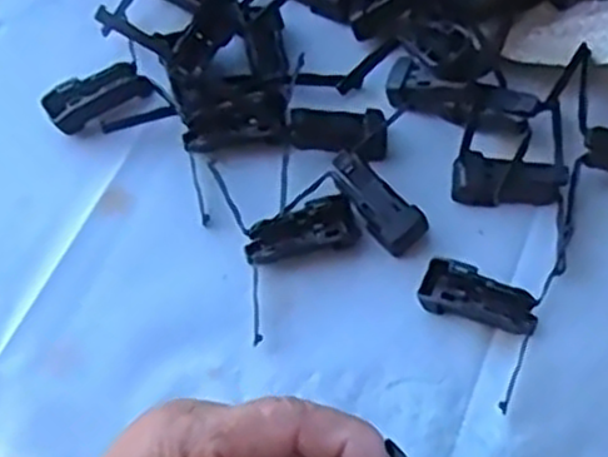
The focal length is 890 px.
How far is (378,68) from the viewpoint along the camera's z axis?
42.2 centimetres

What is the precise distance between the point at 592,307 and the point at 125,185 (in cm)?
20.6

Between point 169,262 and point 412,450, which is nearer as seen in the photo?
point 412,450

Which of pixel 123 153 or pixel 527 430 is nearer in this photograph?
pixel 527 430

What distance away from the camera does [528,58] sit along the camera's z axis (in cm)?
40.8

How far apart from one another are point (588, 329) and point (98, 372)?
0.197 m

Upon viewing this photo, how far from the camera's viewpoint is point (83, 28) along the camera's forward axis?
0.445 m

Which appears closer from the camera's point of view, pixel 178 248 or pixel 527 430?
pixel 527 430

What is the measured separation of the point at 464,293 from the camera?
1.205 ft

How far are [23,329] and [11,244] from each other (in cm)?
4.4

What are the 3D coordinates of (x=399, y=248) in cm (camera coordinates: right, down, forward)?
(4.1, 0.9, 37.8)

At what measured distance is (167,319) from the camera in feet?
1.207

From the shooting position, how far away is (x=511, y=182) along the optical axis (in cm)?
38.3

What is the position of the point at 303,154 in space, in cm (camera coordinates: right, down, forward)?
(0.0, -3.2, 39.5)

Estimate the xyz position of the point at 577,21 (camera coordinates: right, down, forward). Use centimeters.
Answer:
(12.5, -9.4, 41.0)

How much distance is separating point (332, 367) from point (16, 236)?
0.149 meters

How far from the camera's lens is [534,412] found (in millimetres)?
340

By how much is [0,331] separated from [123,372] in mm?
54

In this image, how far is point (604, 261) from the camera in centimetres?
37.5

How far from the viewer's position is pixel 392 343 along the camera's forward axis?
0.364 metres

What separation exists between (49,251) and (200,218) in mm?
66
